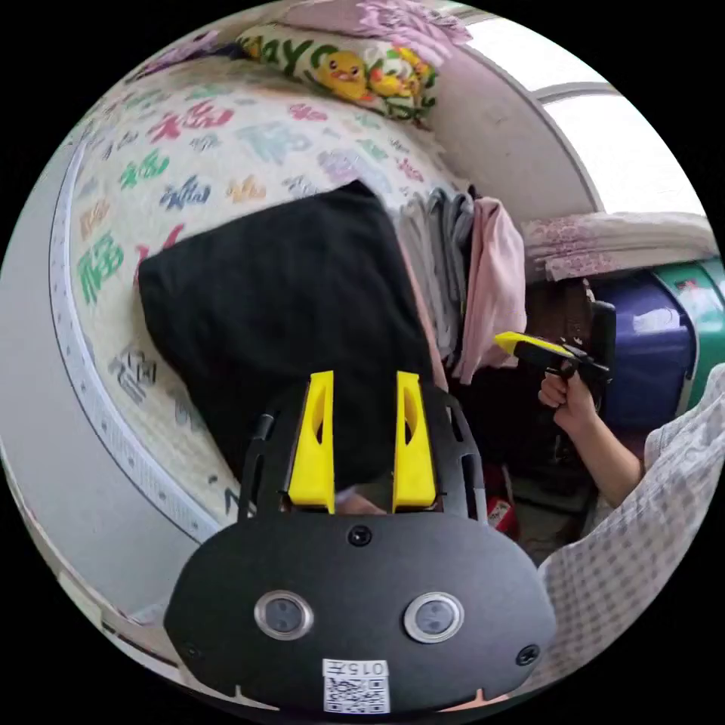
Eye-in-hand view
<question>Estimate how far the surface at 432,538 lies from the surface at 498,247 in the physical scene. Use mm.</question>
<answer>From the surface at 498,247 to the surface at 432,538 it is 545 millimetres.</answer>
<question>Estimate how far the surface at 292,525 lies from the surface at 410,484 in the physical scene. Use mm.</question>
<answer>From the surface at 410,484 to the surface at 292,525 it is 40 millimetres.</answer>
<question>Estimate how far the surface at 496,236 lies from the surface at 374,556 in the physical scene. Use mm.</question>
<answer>From the surface at 374,556 to the surface at 496,236 it is 552 millimetres.</answer>
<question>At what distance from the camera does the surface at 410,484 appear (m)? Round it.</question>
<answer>From the viewpoint of this photo, the surface at 410,484 is 0.07 metres away.</answer>
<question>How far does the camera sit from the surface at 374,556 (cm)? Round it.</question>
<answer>The surface at 374,556 sits 4 centimetres from the camera.</answer>
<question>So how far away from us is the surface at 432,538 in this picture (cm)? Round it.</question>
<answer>The camera sees the surface at 432,538 at a depth of 4 centimetres.</answer>
